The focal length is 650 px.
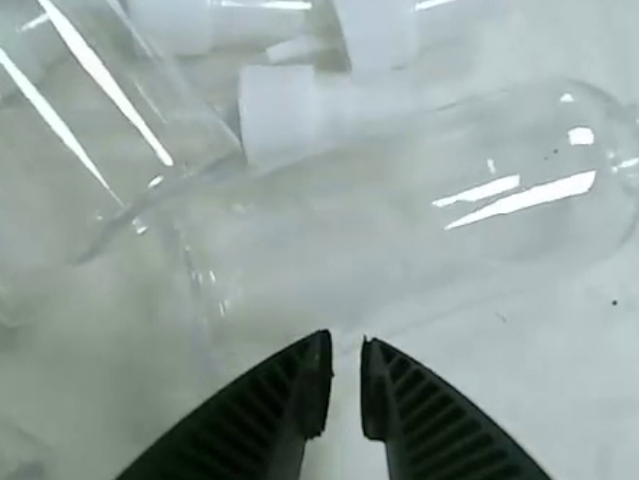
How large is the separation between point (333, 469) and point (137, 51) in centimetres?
12.1

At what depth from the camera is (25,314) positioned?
0.543 ft

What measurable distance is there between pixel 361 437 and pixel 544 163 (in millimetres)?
89

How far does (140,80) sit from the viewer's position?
0.181 metres

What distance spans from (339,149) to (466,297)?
0.053 metres

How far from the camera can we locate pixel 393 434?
113 millimetres

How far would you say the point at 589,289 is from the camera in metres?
0.172

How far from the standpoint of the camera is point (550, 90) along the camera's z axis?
7.11 inches

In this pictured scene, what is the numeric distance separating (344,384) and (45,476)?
0.239ft

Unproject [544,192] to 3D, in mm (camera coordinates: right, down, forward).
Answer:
(61, -13, 175)

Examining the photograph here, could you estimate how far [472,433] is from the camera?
106 mm

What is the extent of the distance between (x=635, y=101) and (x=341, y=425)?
0.120 meters

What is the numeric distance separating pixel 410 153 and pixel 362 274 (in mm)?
36

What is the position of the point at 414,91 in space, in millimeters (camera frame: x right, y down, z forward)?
(26, -41, 181)

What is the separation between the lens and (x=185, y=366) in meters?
0.161

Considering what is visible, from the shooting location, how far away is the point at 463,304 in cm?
17.0

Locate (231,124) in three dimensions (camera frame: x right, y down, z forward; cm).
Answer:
(-2.3, -3.1, 17.9)

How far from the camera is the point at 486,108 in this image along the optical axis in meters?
0.181
